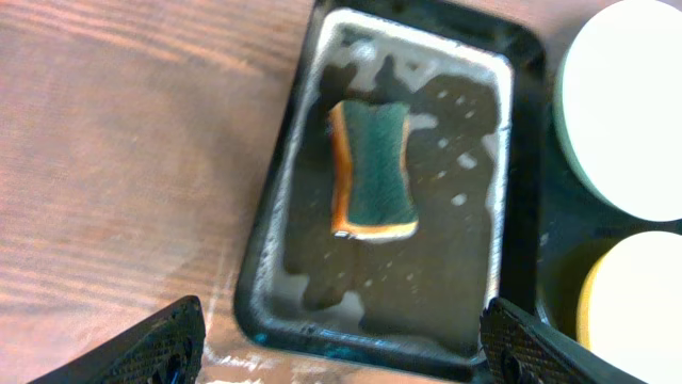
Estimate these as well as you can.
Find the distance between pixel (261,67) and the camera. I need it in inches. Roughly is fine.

Approximately 11 in.

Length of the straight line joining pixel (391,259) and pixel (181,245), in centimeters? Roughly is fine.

Estimated: 14 cm.

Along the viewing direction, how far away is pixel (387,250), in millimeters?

It's roughly 249 mm from the lens.

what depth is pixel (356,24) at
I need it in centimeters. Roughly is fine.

29 cm from the camera.

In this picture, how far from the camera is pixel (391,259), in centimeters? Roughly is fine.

Around 25 cm.

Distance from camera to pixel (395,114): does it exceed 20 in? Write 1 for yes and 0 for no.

0

